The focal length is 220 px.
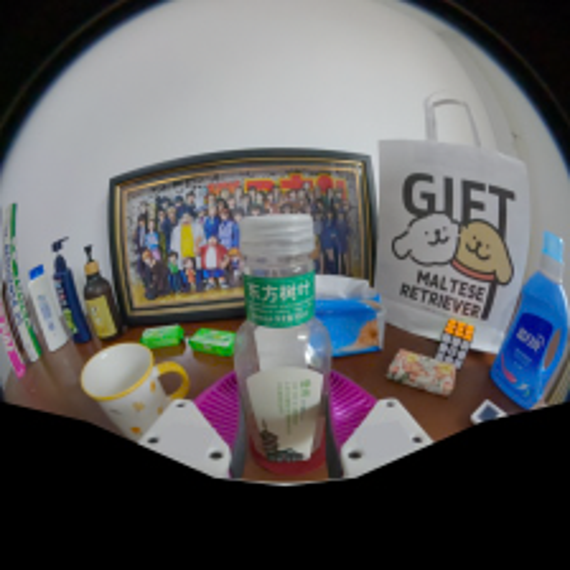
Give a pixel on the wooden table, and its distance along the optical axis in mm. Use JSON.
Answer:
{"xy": [370, 372], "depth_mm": 281}

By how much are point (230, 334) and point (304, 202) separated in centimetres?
30.1

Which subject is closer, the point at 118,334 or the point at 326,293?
the point at 326,293

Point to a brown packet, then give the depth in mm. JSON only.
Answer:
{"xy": [423, 372], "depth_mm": 237}

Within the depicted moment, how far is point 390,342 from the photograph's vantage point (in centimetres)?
34.4

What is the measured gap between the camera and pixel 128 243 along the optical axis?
0.385 m

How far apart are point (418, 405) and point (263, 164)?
495mm

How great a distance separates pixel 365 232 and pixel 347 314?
0.238m

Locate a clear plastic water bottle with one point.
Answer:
(281, 344)

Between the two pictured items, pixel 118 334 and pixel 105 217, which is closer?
pixel 118 334

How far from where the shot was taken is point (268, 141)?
0.444 metres

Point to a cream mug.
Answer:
(128,385)

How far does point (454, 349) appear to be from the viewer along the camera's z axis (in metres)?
0.249

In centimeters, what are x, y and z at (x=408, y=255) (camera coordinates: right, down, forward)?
(20.9, -4.8, 33.8)

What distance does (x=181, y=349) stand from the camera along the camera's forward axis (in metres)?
0.345

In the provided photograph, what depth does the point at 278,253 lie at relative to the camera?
3.69 inches

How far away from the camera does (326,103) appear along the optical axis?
43.0 centimetres

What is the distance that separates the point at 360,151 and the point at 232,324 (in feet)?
1.733

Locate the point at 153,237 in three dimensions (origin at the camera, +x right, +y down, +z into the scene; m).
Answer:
(-0.276, -0.096, 0.397)

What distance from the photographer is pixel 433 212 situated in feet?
0.936

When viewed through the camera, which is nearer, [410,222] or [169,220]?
[410,222]

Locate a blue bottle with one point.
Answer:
[533,332]
